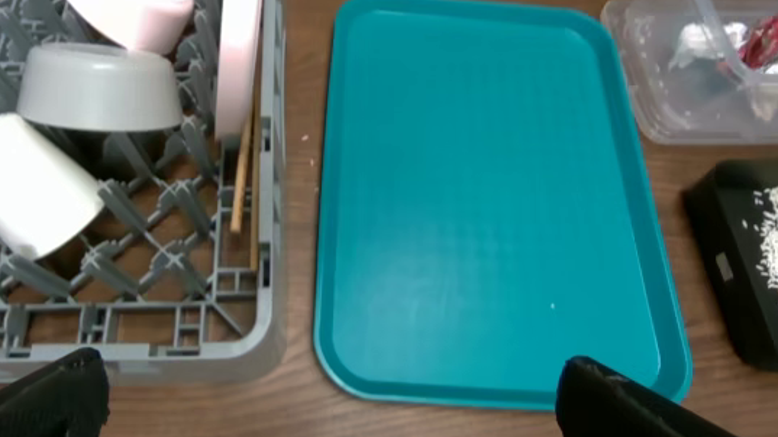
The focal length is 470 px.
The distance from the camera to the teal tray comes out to 15.9 inches.
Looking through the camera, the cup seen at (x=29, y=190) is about 12.0 inches away.
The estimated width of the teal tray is 11.9 inches.
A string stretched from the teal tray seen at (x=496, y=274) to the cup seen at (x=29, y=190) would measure 14.1 inches.
